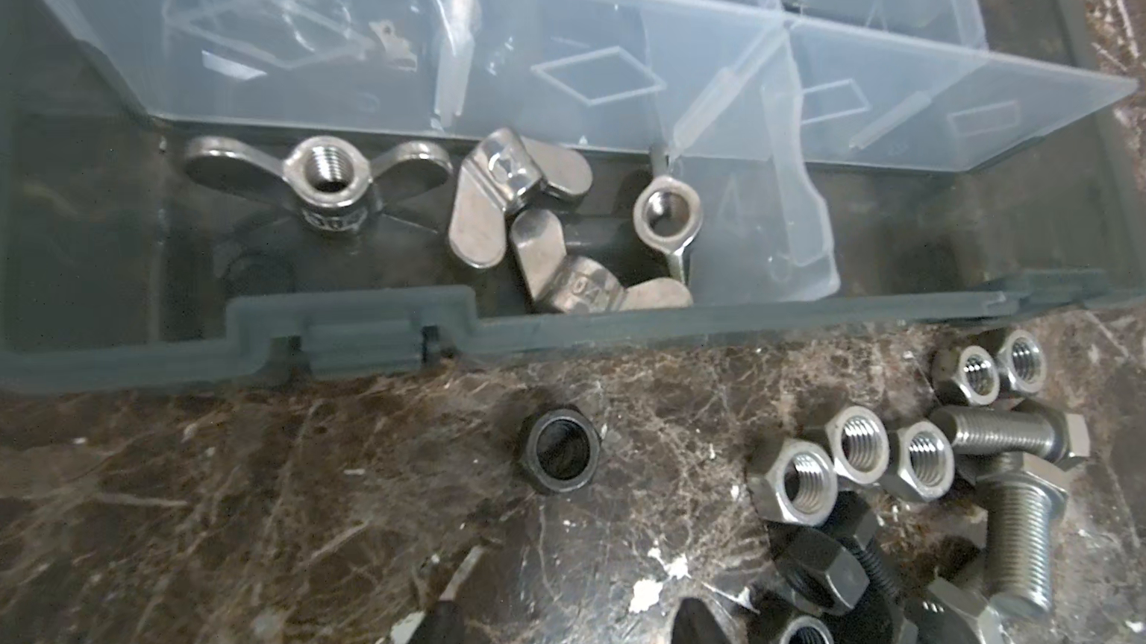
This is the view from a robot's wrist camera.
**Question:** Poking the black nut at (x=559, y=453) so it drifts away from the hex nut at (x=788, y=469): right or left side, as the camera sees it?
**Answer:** right

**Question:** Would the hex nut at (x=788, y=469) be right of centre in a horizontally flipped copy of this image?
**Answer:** no

